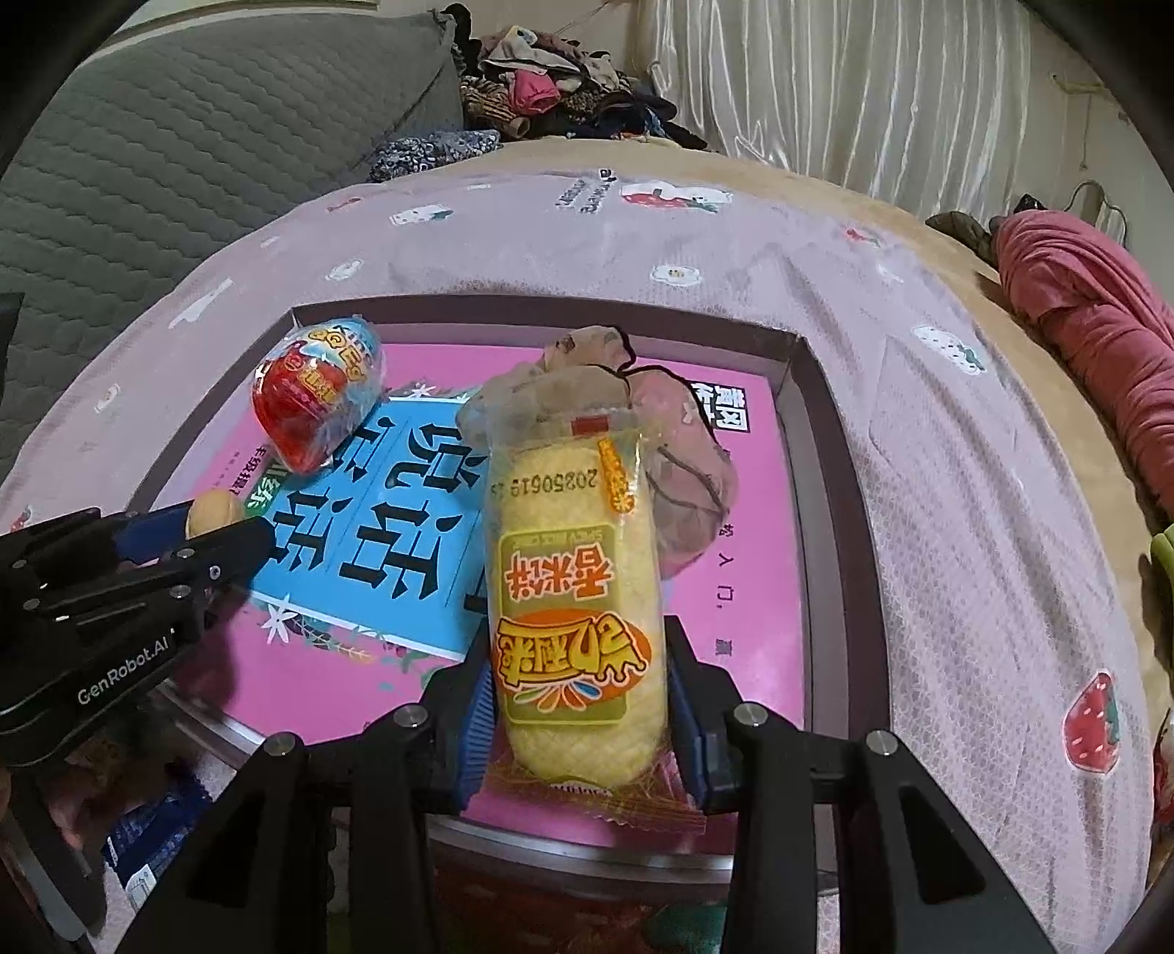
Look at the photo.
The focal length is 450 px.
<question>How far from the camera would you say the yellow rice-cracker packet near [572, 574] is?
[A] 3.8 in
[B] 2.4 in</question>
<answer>[A]</answer>
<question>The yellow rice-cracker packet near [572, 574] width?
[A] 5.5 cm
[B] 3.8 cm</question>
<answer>[B]</answer>
